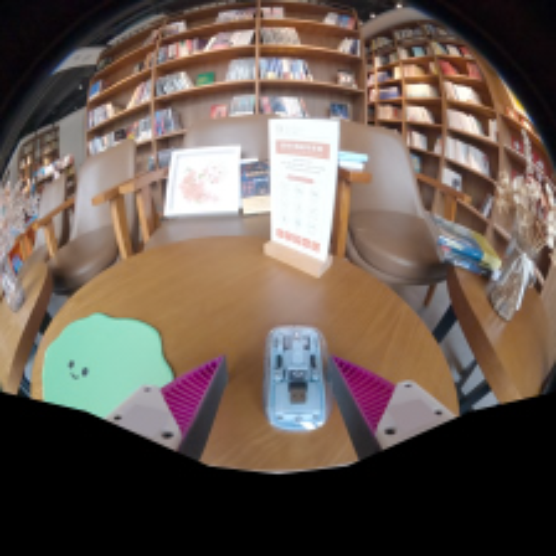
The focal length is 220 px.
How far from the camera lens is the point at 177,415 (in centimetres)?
7.7

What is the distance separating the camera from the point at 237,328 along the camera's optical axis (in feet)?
0.792

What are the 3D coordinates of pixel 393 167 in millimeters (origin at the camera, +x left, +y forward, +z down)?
(-548, 830, -522)

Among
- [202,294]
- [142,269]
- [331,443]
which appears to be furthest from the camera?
[142,269]

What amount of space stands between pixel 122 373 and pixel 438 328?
2.634 feet

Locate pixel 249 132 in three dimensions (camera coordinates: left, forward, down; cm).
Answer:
(12.2, 77.1, -61.4)

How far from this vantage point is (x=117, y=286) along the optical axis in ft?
0.960

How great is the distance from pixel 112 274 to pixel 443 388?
53.4 centimetres

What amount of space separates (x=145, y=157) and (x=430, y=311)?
8.597 feet

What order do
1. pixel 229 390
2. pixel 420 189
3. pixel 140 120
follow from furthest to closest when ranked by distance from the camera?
pixel 420 189
pixel 140 120
pixel 229 390

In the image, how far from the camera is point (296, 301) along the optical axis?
0.278 metres

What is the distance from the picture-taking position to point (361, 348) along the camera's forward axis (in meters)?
0.219

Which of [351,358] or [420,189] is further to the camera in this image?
[420,189]

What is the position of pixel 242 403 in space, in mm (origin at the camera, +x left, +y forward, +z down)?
(33, 172, 115)

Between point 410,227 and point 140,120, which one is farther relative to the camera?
point 140,120

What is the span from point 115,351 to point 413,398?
29.3 centimetres

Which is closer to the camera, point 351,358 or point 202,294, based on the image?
point 351,358

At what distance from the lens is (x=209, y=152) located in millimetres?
734

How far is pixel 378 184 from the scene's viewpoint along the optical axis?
0.851 meters

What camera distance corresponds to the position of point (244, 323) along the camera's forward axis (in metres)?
0.248

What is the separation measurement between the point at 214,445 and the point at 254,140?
3.178 ft

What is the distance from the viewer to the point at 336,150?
8.47 inches

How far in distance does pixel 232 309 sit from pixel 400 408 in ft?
0.733
